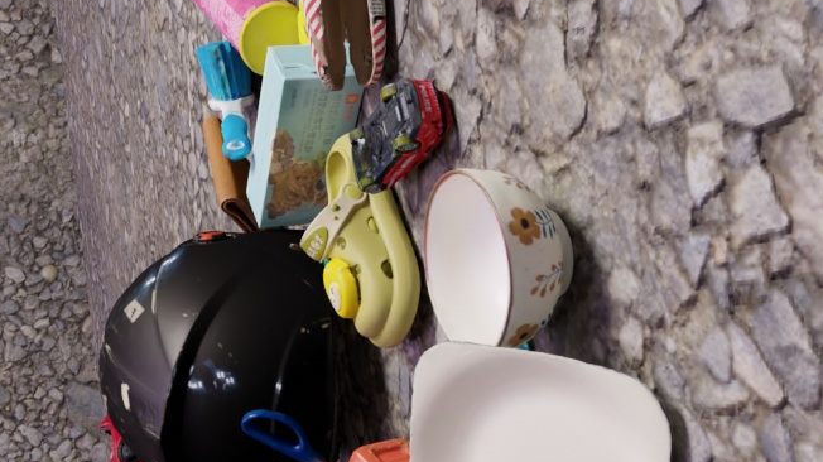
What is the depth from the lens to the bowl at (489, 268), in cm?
69.7
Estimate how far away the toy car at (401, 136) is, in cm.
85.7
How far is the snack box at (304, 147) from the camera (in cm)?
102.1
